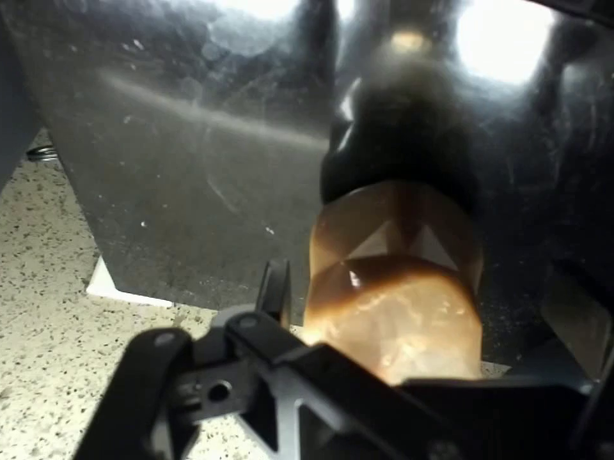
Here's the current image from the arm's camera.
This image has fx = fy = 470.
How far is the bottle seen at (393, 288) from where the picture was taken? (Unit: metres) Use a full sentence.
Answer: From the viewpoint of this photo, the bottle seen at (393, 288) is 0.143 m away.
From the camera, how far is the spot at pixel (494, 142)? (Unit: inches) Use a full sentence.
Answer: The spot at pixel (494, 142) appears at a camera distance of 5.9 in.
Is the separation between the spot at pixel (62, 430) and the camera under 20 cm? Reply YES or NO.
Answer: NO
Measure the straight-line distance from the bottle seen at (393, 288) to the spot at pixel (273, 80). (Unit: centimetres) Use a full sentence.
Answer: Measured point to point, the bottle seen at (393, 288) and the spot at pixel (273, 80) are 7.3 cm apart.
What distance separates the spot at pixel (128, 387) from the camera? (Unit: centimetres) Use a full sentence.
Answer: The distance between the lens and the spot at pixel (128, 387) is 9.4 cm.
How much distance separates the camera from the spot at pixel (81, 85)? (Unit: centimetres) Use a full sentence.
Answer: Seen from the camera, the spot at pixel (81, 85) lies at a depth of 15.9 cm.
